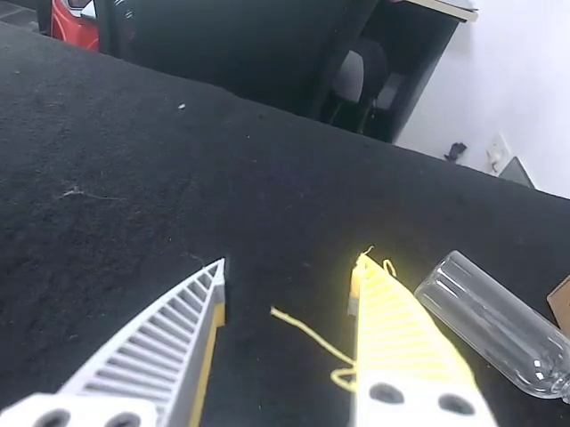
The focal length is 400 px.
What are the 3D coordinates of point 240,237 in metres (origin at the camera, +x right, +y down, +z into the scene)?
(-0.024, 0.021, 0.289)

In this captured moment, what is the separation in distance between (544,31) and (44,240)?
1521mm

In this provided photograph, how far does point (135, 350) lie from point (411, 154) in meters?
0.40

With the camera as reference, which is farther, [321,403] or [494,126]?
[494,126]

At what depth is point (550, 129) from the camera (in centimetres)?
124.0

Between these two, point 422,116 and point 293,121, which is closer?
point 293,121

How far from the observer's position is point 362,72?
967 mm

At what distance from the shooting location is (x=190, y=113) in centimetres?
39.2

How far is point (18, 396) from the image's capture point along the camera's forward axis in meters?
0.18

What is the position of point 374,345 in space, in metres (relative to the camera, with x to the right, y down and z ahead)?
(0.024, 0.032, 0.095)

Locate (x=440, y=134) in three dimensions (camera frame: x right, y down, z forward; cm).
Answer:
(72.0, -31.7, 174.9)

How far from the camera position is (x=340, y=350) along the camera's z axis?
24.0cm

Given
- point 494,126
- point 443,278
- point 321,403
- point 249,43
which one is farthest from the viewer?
point 494,126

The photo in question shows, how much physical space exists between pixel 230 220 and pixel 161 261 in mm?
62

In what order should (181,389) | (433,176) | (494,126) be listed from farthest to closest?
(494,126), (433,176), (181,389)

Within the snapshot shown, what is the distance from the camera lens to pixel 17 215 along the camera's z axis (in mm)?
257

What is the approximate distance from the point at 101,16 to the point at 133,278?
1.924ft

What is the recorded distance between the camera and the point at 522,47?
1.33 meters

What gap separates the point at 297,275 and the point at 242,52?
19.50 inches

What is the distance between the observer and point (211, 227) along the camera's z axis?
289mm

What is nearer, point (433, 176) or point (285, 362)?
point (285, 362)

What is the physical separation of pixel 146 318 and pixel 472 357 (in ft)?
0.76

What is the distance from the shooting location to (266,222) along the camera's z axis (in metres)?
0.30
